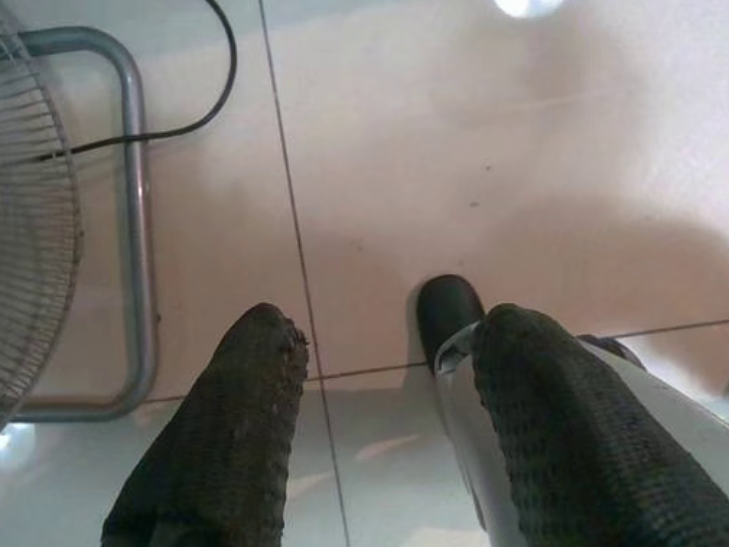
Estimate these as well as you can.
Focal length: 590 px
How far does the spot at column 87, row 36 lie from the point of view of this shot? Report lengths in inches. -> The spot at column 87, row 36 is at a depth of 24.8 inches.
Find the depth of the spot at column 253, row 113. Report lengths in inches. -> Measured from the camera, the spot at column 253, row 113 is 25.3 inches away.
Looking at this photo, what's the depth of the spot at column 234, row 77? Report lengths in inches. -> The z-distance from the camera to the spot at column 234, row 77 is 25.2 inches.
Distance of the spot at column 560, row 155 from the lens? Report lengths in inches. -> The camera sees the spot at column 560, row 155 at a depth of 24.1 inches.
